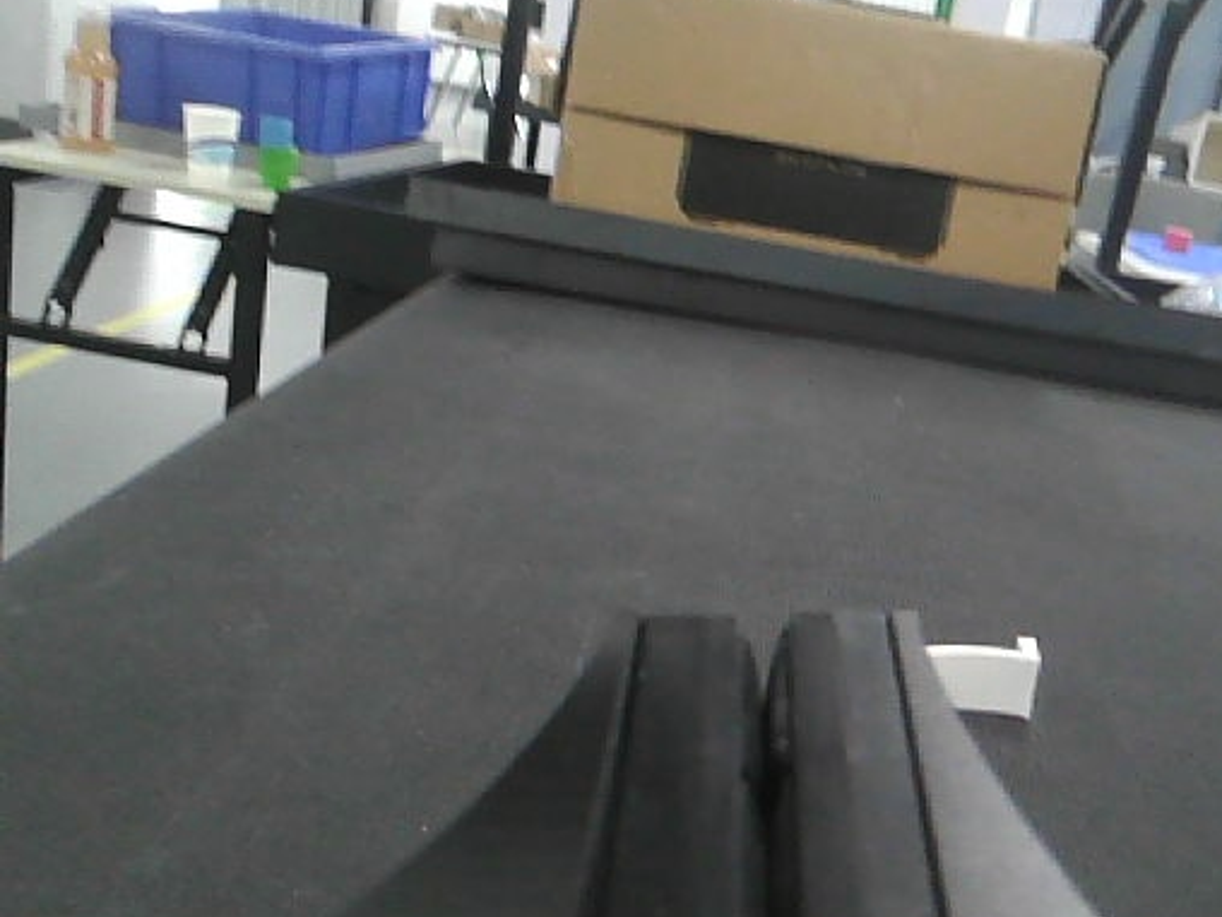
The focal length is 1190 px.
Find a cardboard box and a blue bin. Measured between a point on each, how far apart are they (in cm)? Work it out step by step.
Cardboard box: pixel (761, 116), depth ≈ 105.6 cm
Blue bin: pixel (350, 83), depth ≈ 171.4 cm
Gap across the image ≈ 60.3 cm
Depth gap = 171.4 - 105.6 = 65.8 cm
Distance = √(gap across the image² + depth gap²) = √(60.3² + 65.8²) = 89.3 cm
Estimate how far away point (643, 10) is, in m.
1.04
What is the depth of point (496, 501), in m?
0.61
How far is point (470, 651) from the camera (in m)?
0.46
